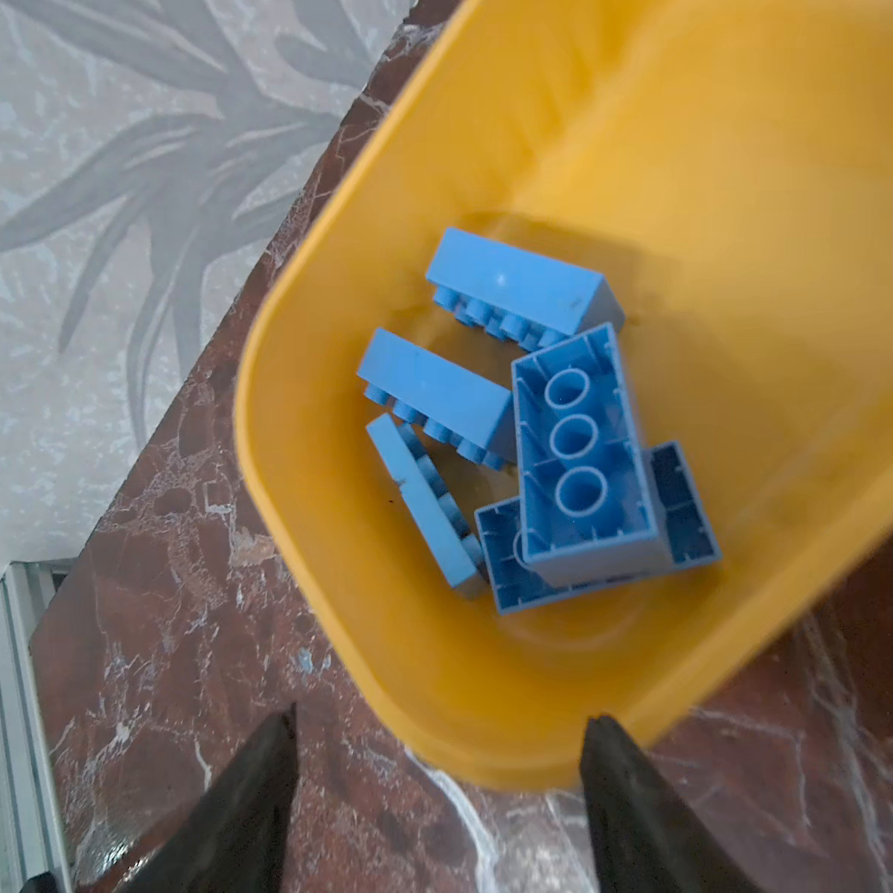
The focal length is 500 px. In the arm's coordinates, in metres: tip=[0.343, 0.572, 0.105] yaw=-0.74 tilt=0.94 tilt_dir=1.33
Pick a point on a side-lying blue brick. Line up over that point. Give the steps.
Side-lying blue brick: at (432, 507)
Where the gripper would land: (508, 711)
Offset right in the picture ≈ -0.030 m
Offset up in the picture ≈ 0.054 m
Picture right, in the arm's axes = (cos(yaw), sin(yaw)) = (cos(-0.74), sin(-0.74)) = (0.738, -0.674)
Picture up, in the arm's axes = (-sin(yaw), cos(yaw)) = (0.674, 0.738)
Move = offset right · picture right + offset up · picture up = -0.030 · (0.738, -0.674) + 0.054 · (0.674, 0.738) = (0.014, 0.060) m
Goal = tip + move = (0.343, 0.572) + (0.014, 0.060) = (0.357, 0.632) m
Distance to move = √(0.014² + 0.060²) = 0.062 m
Lined up before the move (within 0.02 m)? 0.062 ≥ 0.02, so no
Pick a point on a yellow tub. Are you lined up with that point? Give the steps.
Yellow tub: at (859, 190)
Where the gripper would land: (508, 711)
Offset right in the picture ≈ 0.101 m
Offset up in the picture ≈ 0.131 m
Picture right, in the arm's axes = (cos(yaw), sin(yaw)) = (cos(-0.74), sin(-0.74)) = (0.738, -0.674)
Picture up, in the arm's axes = (-sin(yaw), cos(yaw)) = (0.674, 0.738)
Move = offset right · picture right + offset up · picture up = 0.101 · (0.738, -0.674) + 0.131 · (0.674, 0.738) = (0.163, 0.029) m
Goal = tip + move = (0.343, 0.572) + (0.163, 0.029) = (0.506, 0.601) m
Distance to move = √(0.163² + 0.029²) = 0.166 m
Lined up (within 0.02 m)? 0.166 ≥ 0.02, so no
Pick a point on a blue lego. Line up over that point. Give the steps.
Blue lego: at (536, 299)
Where the gripper would land: (508, 711)
Offset right in the picture ≈ 0.012 m
Offset up in the picture ≈ 0.113 m
Picture right, in the arm's axes = (cos(yaw), sin(yaw)) = (cos(-0.74), sin(-0.74)) = (0.738, -0.674)
Picture up, in the arm's axes = (-sin(yaw), cos(yaw)) = (0.674, 0.738)
Move = offset right · picture right + offset up · picture up = 0.012 · (0.738, -0.674) + 0.113 · (0.674, 0.738) = (0.085, 0.075) m
Goal = tip + move = (0.343, 0.572) + (0.085, 0.075) = (0.428, 0.647) m
Distance to move = √(0.085² + 0.075²) = 0.113 m
Lined up before the move (within 0.02 m)? 0.113 ≥ 0.02, so no
